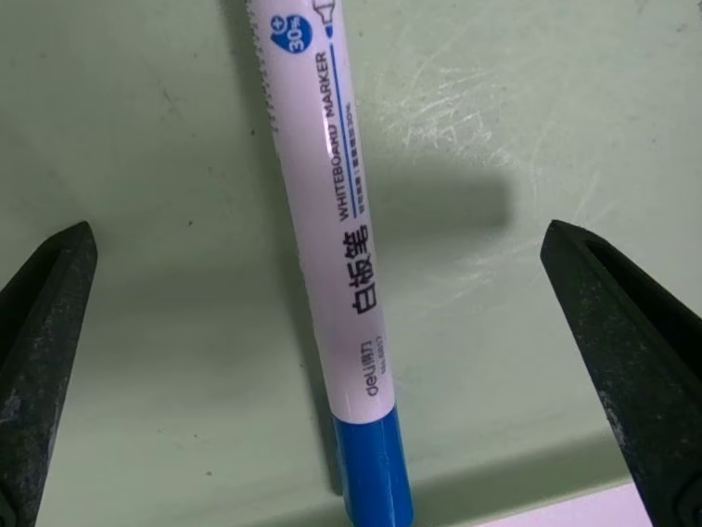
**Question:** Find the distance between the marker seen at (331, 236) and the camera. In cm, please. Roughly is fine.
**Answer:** Approx. 12 centimetres.

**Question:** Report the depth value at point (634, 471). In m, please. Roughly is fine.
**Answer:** Approx. 0.10 metres.

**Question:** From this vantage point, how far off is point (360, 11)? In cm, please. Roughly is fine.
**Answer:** Approx. 12 centimetres.

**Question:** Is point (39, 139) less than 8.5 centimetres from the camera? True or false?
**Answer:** False.

